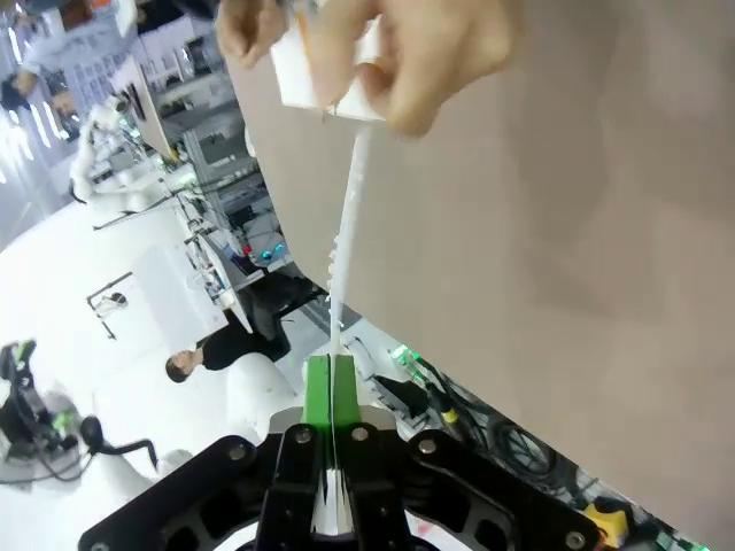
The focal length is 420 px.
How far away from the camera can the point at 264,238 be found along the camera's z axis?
3.280 m

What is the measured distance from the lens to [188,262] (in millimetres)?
2854

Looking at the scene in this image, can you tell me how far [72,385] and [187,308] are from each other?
127.1 cm

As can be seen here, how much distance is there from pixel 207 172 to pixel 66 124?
1.832 metres

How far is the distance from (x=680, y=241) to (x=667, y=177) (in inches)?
1.65

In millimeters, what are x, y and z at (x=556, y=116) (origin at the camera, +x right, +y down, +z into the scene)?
(125, -112, 246)

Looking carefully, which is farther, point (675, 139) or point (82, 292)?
point (82, 292)

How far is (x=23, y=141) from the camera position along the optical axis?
2.726 m

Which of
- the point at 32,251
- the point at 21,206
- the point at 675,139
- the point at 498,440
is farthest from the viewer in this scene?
the point at 21,206

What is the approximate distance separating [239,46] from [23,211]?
399.8cm

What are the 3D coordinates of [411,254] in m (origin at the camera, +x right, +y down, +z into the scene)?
(0.050, -0.036, 0.508)

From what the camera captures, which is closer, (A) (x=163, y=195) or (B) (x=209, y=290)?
(A) (x=163, y=195)

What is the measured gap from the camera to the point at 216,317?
2942 mm

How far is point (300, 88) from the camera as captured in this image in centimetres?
52.7

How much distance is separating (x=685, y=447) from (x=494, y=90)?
1.083ft

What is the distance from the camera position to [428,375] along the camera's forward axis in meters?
0.869

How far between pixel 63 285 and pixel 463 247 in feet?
10.936

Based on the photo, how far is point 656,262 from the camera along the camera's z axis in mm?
232

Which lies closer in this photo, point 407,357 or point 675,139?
point 675,139

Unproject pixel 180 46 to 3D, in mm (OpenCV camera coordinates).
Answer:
(-1586, -1981, 2839)

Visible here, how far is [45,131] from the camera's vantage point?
2819 mm

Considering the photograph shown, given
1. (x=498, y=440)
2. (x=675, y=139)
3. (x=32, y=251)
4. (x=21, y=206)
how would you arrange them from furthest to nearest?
(x=21, y=206) → (x=32, y=251) → (x=498, y=440) → (x=675, y=139)

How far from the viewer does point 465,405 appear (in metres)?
0.844
